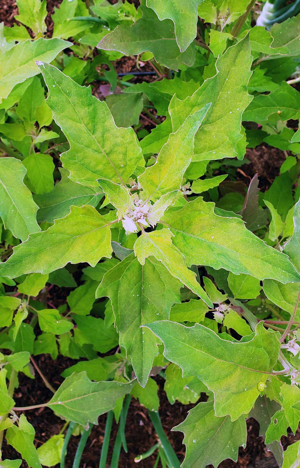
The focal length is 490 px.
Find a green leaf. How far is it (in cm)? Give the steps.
Position in the image: (222, 362)
Endpoints: (147, 325), (265, 380)
Apparent size = sqrt((265 - 147)**2 + (380 - 325)**2) = 130 px
Actual size ~ 9.2 cm
Distance = focal length * actual size / apparent size = 490 * 9.2 / 130 = 34.7 cm
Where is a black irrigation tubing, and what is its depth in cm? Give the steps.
Position in the image: (137, 73)
Endpoints: (117, 74), (156, 73)
Apparent size = sqrt((156 - 117)**2 + (74 - 73)**2) = 39 px
Actual size ~ 4.9 cm
Distance = focal length * actual size / apparent size = 490 * 4.9 / 39 = 61.6 cm
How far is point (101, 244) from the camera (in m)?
0.362
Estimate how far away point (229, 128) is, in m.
0.372
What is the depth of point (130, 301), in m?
0.386
